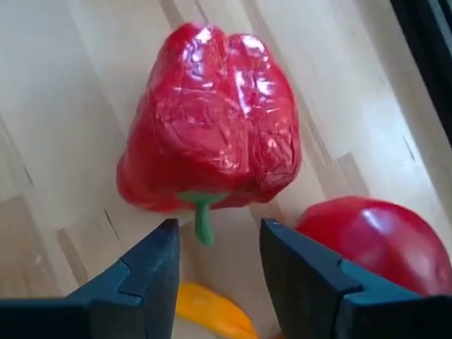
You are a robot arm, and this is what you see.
Prompt: How far apart are the fingertips and the wrinkled red pepper, in cm? A rough figure will do. Number only.
Response: 4

Prompt: Tell me the sideways offset of the smooth red tomato relative to the end effector. Give it in cm. A rough figure will do.
Response: 6 to the right

Prompt: Guess how far the smooth red tomato is from the lens. Give it in cm. A rough figure will do. Number only.
Response: 12

